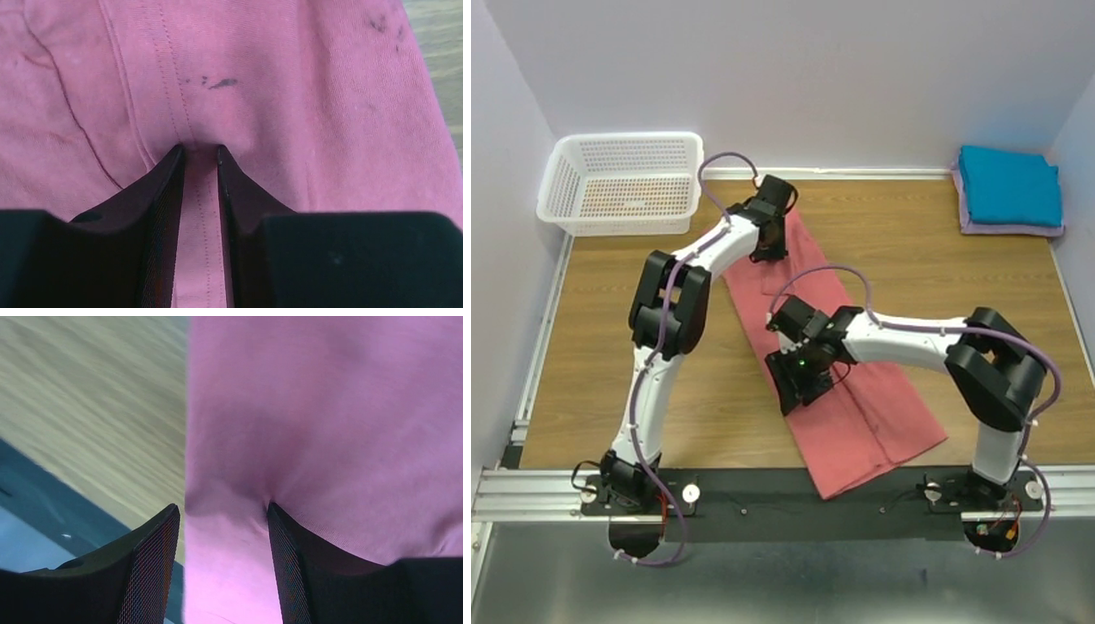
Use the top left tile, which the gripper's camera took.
Input: Fingertips: closer than 3 centimetres to the pink cloth at pixel <237, 12>?
Output: no
